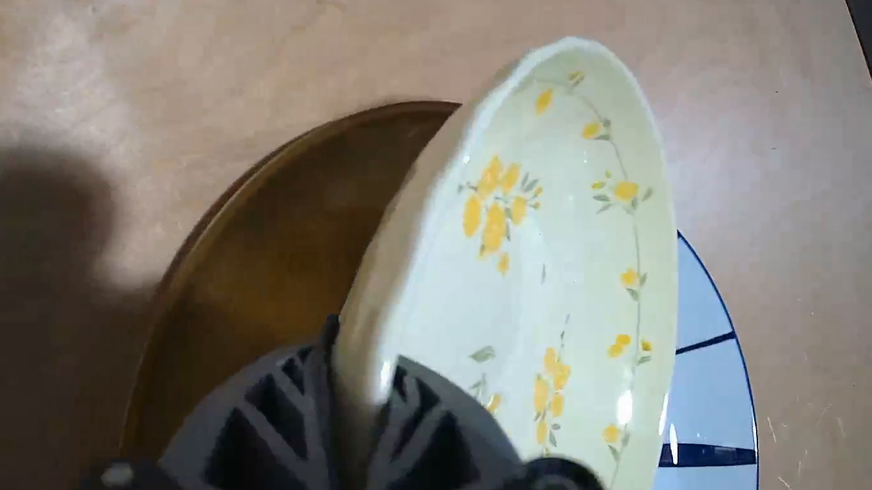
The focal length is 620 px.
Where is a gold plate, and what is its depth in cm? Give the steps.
Position in the image: (261, 270)
Opposite edges: (125, 423), (418, 101)
Size in pixels = √((418 - 125)² + (423 - 101)²) = 435 px
Physical size ≈ 12.7 cm
Distance = focal length × physical size / size in pixels = 620 × 12.7 / 435 = 18.1 cm
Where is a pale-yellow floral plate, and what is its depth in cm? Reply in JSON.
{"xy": [519, 266], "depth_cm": 19.6}
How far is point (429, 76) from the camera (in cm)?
23.6
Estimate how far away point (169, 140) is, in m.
0.176
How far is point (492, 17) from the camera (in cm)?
26.3
